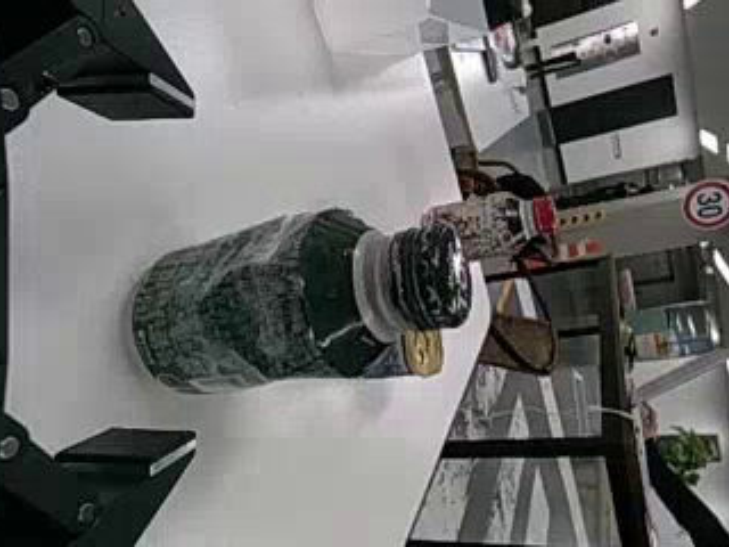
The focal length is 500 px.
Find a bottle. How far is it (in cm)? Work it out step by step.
Pixel: (288, 301)
Endpoints: (293, 218), (308, 377)
Span in the image = sqrt((308 - 293)**2 + (377 - 218)**2) = 160 px
Actual span ~ 6.1 cm
Depth = focal length * actual span / span in the image = 500 * 6.1 / 160 = 19.1 cm
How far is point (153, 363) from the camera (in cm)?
21.4
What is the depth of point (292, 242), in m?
0.181
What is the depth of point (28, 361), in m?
0.184
